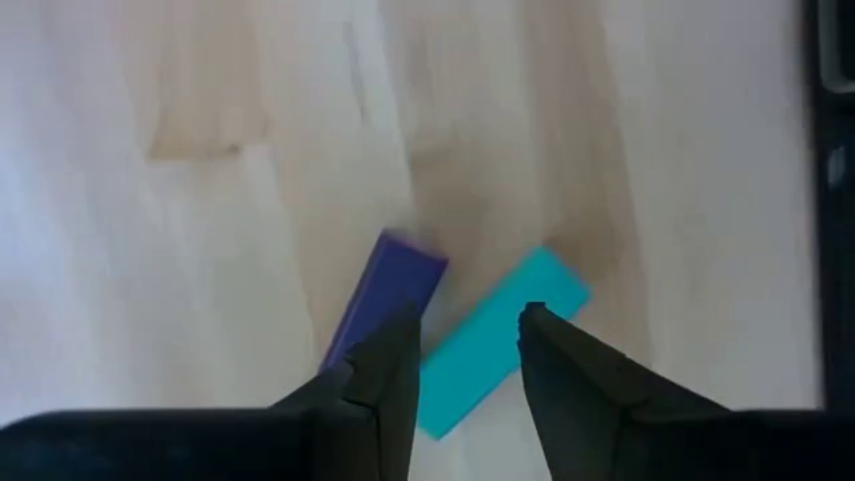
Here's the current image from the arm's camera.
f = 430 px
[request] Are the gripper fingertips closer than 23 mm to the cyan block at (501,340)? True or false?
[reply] False.
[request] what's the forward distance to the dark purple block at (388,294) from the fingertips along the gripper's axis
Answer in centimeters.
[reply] Around 3.6 cm.
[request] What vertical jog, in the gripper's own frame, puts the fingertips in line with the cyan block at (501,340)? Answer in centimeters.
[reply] Down: 2.7 cm.
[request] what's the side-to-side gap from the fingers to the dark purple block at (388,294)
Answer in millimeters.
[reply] Left: 25 mm.
